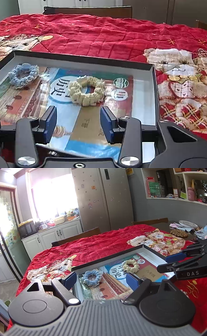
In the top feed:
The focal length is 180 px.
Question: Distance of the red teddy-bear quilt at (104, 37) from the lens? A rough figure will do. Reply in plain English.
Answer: It's about 52 centimetres away.

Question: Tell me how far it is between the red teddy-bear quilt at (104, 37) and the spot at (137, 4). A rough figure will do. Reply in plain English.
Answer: About 100 centimetres apart.

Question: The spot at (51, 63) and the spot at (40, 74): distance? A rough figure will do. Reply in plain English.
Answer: Estimated: 4 centimetres.

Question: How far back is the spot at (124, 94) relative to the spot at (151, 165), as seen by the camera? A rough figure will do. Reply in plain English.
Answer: About 26 centimetres further away.

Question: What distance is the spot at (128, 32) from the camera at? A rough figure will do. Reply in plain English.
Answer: Its depth is about 56 centimetres.

